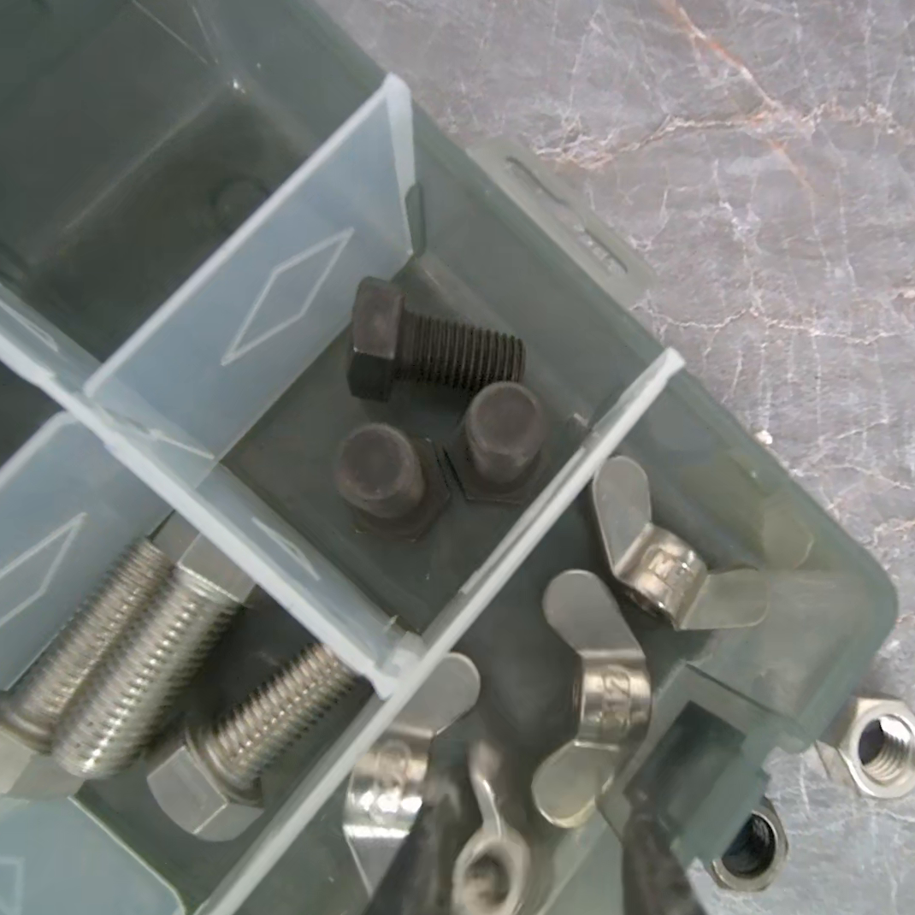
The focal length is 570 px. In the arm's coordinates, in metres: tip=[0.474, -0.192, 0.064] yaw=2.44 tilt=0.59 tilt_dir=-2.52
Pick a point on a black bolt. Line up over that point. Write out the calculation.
Black bolt: pixel (413, 347)
Going straight down, the gripper lands at: (499, 744)
Error right in the picture ≈ -0.022 m
Error up in the picture ≈ 0.087 m
Picture right, in the arm's axes = (cos(yaw), sin(yaw)) = (cos(2.44), sin(2.44)) = (-0.764, 0.645)
Picture up, in the arm's axes = (-sin(yaw), cos(yaw)) = (-0.645, -0.764)
Move = error right * picture right + error up * picture up = -0.022 * (-0.764, 0.645) + 0.087 * (-0.645, -0.764) = (-0.039, -0.081) m
Target = tip + move = (0.474, -0.192) + (-0.039, -0.081) = (0.435, -0.273) m
Length of the move = sqrt((-0.039)^2 + (-0.081)^2) = 0.090 m
Lined up already (within 0.02 m)? 0.090 >= 0.02, so no
